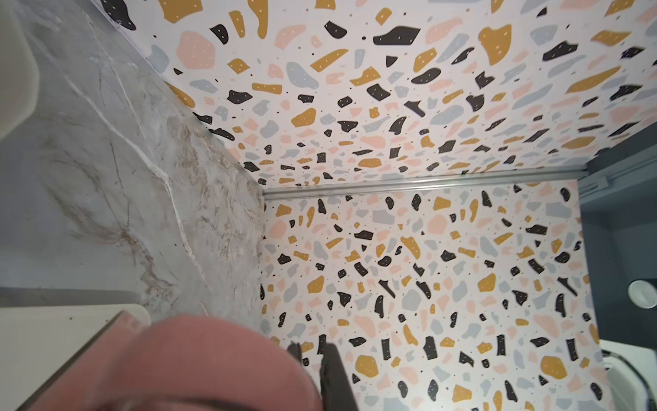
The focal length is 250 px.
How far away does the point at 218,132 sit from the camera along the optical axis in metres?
0.526

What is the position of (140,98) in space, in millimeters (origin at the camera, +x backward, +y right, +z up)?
(-315, -243, 128)

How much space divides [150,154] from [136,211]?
77 millimetres

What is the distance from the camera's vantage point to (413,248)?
78.9 cm

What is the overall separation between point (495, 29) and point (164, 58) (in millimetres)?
459

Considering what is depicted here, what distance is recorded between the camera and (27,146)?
195mm

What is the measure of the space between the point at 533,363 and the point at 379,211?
22.77 inches

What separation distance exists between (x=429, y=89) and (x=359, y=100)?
0.121 meters

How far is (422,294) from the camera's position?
0.757 metres

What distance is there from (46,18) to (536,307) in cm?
109.3

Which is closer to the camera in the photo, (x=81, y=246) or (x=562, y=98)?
(x=81, y=246)

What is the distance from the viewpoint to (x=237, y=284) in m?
0.558

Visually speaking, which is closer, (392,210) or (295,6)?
(295,6)

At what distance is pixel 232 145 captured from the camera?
22.55 inches

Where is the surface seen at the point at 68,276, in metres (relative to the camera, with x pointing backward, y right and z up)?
(-0.217, -0.241, -0.061)

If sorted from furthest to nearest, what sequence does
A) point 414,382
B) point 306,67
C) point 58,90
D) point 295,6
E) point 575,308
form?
point 575,308 > point 414,382 > point 306,67 > point 295,6 > point 58,90

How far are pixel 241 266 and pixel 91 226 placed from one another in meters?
0.359

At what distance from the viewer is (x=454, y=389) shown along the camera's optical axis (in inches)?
27.30

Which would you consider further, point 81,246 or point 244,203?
point 244,203

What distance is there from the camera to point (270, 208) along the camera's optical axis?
0.832 meters

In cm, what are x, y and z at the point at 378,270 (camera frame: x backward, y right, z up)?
(-77.6, 15.3, -19.0)

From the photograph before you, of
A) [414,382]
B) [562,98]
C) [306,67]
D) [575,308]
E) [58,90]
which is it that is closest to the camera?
[58,90]

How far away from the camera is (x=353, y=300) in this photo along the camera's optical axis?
0.755m
